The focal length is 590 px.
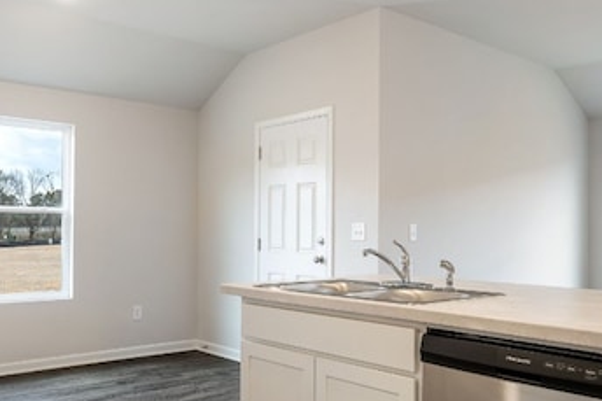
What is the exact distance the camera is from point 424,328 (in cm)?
178

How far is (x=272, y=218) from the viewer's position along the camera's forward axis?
4.91 m

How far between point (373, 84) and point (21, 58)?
105 inches

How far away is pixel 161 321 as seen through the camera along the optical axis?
5.49 meters

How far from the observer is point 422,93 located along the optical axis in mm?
4379

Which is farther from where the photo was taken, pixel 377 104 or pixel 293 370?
pixel 377 104

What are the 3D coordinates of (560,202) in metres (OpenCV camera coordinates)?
(2.43, 0.03, 5.73)

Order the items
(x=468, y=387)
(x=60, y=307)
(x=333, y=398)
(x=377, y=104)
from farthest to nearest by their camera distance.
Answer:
1. (x=60, y=307)
2. (x=377, y=104)
3. (x=333, y=398)
4. (x=468, y=387)

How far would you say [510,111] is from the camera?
5166 millimetres

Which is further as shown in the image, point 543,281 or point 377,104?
point 543,281

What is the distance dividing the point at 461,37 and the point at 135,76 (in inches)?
105

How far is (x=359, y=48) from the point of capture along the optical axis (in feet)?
13.9

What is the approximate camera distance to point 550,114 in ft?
18.5

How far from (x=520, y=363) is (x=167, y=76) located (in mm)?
4319

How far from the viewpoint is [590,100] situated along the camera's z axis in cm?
603

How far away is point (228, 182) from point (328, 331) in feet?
11.6

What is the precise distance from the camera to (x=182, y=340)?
5612mm

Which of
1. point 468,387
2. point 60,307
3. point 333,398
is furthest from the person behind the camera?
point 60,307

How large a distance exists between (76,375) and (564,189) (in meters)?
4.73

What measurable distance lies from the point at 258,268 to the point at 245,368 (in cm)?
267

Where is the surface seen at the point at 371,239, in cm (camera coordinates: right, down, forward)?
(48, 27, 406)

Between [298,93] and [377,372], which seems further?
[298,93]

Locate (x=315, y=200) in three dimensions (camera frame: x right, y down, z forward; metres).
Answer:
(0.11, 0.01, 4.51)
